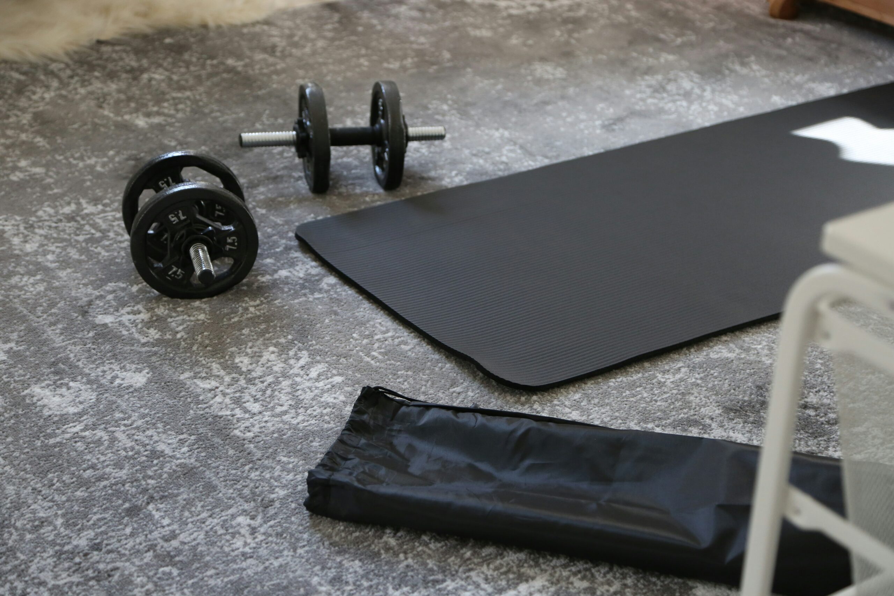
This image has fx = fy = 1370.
Depth-wise, which is further back, the dumbbell bar near (x=341, y=137) or the weight plate near (x=189, y=229)?
dumbbell bar
Estimate the camera's range to the spot at (x=891, y=93). Answer in feet.
9.0
Given the black dumbbell near (x=324, y=138) and the spot at (x=201, y=6), return the one farther from the camera.
spot at (x=201, y=6)
Distance of the spot at (x=312, y=348) from the lens? Answer in feet.
6.6
Tell me how far into the scene the spot at (x=450, y=464) sits, measured from the camera. Answer in feet.
5.8
